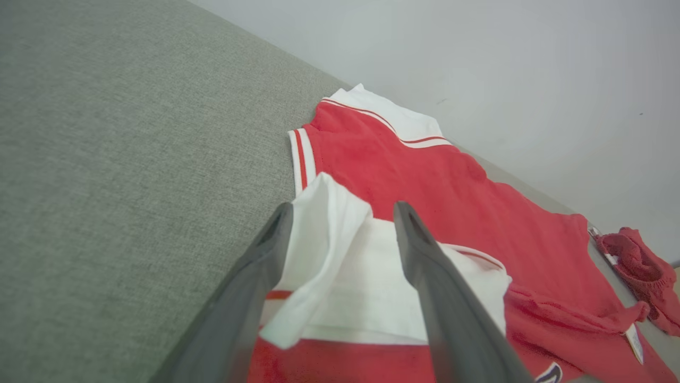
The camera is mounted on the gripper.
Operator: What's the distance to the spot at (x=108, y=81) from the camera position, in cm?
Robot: 14.7 centimetres from the camera.
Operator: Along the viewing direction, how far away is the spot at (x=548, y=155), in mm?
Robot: Looks like 595 millimetres.
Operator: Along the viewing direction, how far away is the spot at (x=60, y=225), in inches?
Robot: Approximately 3.9 inches.
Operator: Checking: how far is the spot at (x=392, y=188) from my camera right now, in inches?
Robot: Around 8.6 inches.
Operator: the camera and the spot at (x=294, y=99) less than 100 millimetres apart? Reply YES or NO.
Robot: NO
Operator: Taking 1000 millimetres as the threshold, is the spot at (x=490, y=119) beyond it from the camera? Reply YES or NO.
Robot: NO
